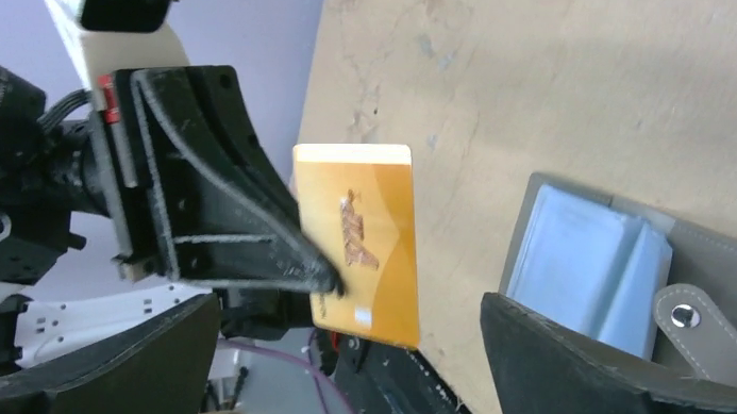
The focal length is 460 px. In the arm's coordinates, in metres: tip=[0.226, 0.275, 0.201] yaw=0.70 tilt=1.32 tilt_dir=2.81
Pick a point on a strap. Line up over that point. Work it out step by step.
Strap: at (724, 361)
Spot straight below the gripper: (657, 306)
Offset right in the picture ≈ 0.019 m
Offset up in the picture ≈ -0.025 m
Picture right, in the arm's axes = (cos(yaw), sin(yaw)) = (cos(0.70), sin(0.70)) = (0.765, 0.644)
Picture up, in the arm's axes = (-sin(yaw), cos(yaw)) = (-0.644, 0.765)
Move = offset right × picture right + offset up × picture up = 0.019 × (0.765, 0.644) + (-0.025) × (-0.644, 0.765) = (0.031, -0.007) m
Target = tip + move = (0.226, 0.275) + (0.031, -0.007) = (0.257, 0.268) m
Distance to move = √(0.031² + (-0.007)²) = 0.032 m
Lined up already (within 0.02 m)? 0.032 ≥ 0.02, so no
